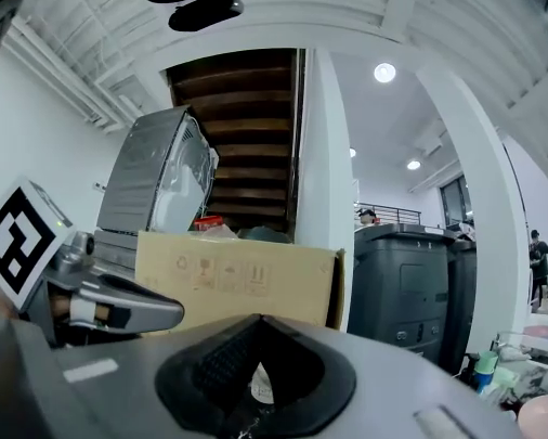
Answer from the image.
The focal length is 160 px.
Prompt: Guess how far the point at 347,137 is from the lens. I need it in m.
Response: 0.67 m.

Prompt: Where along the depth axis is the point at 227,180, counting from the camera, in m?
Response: 2.00 m.

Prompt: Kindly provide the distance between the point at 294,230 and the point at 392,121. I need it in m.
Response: 4.39 m.

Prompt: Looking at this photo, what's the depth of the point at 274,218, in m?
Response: 2.32 m.

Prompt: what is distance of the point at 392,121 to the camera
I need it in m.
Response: 3.76 m.

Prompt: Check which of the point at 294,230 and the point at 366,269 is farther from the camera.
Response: The point at 294,230.

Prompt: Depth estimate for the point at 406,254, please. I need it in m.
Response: 0.62 m.

